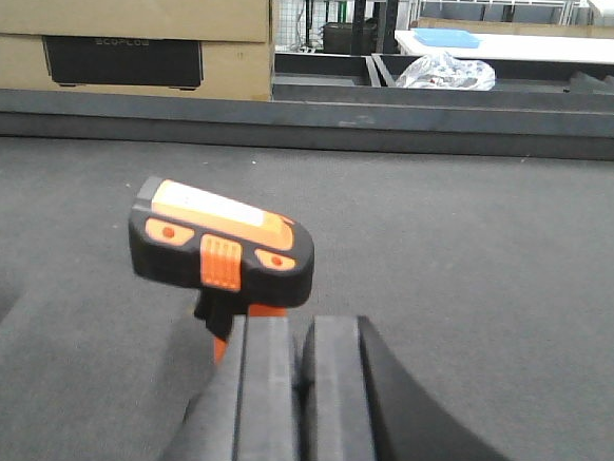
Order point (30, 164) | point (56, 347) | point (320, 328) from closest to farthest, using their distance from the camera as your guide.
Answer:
point (320, 328) < point (56, 347) < point (30, 164)

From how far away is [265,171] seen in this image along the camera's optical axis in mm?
777

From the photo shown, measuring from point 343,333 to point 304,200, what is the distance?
23.07 inches

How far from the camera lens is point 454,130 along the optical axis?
0.839 meters

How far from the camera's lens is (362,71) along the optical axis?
5.304ft

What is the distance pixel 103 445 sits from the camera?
36.1 cm

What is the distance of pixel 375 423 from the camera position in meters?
0.087

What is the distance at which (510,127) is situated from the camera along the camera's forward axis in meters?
0.831

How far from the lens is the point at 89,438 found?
0.365 meters

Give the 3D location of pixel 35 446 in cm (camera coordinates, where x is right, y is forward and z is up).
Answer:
(-18.2, 35.8, -14.5)

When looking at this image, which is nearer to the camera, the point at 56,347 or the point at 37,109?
the point at 56,347

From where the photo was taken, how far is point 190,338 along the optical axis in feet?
1.495

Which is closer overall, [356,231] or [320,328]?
[320,328]

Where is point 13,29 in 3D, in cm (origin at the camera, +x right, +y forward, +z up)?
(-45.2, 80.1, 31.1)

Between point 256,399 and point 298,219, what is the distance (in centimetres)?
55.9

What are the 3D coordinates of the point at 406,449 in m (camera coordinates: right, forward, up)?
(0.014, 0.075, -0.031)

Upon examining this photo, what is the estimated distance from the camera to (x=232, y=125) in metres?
0.850

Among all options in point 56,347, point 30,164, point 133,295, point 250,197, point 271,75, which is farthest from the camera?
point 271,75

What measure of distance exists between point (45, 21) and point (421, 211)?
2.078ft

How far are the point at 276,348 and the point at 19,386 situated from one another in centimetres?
37.8

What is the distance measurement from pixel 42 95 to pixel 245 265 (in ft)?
2.355

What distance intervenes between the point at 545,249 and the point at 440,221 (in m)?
0.122

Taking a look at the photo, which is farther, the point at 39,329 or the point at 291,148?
the point at 291,148
